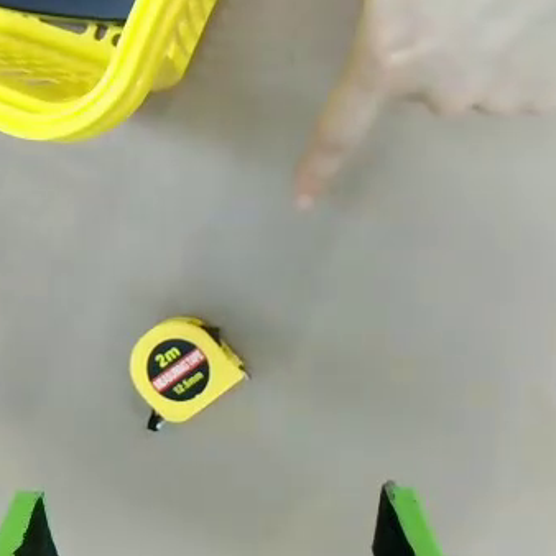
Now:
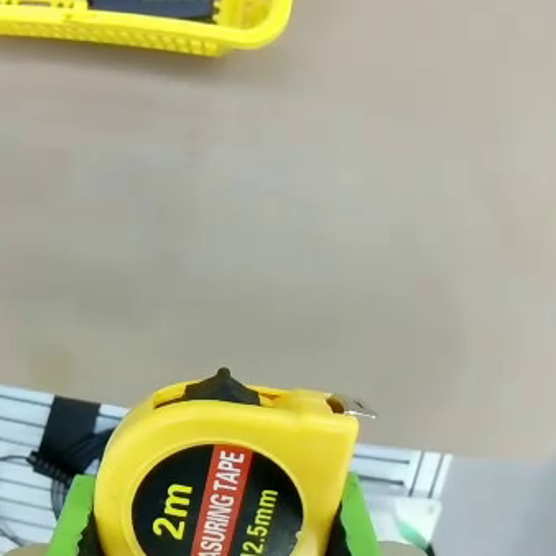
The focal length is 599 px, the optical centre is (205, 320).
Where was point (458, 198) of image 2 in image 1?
[481, 395]
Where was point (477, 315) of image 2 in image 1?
[450, 553]
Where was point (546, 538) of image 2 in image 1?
out of view
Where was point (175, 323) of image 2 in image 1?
[33, 443]
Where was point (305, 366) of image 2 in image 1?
[188, 546]
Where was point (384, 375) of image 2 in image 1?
out of view
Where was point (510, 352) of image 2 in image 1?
out of view
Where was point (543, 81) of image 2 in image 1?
out of view
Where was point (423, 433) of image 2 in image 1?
out of view
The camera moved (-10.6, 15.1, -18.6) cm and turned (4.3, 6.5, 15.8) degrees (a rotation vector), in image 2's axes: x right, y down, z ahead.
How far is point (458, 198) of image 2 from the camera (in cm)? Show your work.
Match in image 1: (481, 395)
Lens distortion: too large to triangulate
Depth by eye ≈ 55.0 cm
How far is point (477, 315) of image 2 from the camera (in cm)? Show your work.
Match in image 1: (450, 553)
Lens distortion: too large to triangulate
Depth by eye ≈ 57.2 cm
